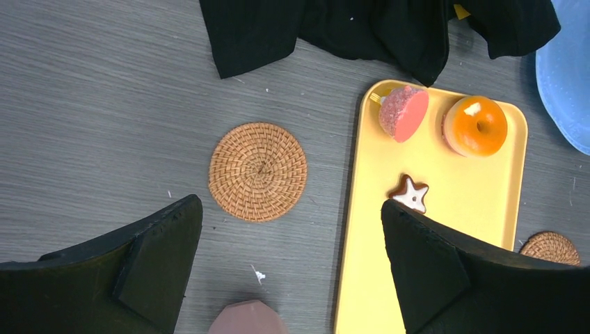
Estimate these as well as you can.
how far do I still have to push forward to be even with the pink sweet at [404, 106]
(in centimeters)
About 14.1 cm along the axis.
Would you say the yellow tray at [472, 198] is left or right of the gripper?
My answer: right.
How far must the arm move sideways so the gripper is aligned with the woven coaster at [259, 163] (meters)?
0.032 m left, approximately.
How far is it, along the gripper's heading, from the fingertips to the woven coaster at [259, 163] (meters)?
Approx. 0.112 m.
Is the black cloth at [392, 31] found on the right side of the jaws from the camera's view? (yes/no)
Yes
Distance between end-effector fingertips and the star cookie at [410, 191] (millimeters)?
Around 221 mm, I'd say.
